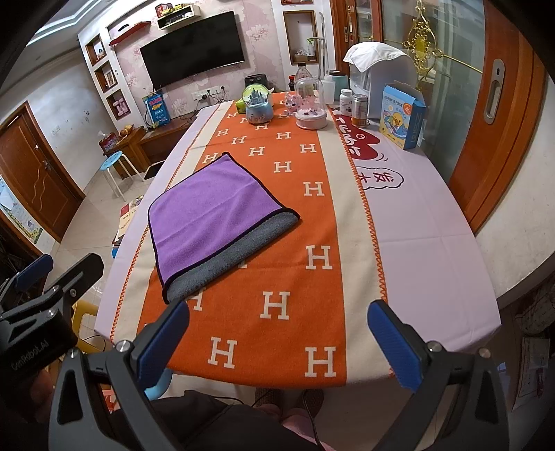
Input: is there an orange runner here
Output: Yes.
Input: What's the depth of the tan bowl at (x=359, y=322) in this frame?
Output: Not in view.
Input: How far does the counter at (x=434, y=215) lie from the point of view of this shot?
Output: 0.378 meters.
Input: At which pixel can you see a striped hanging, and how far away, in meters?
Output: Not in frame.
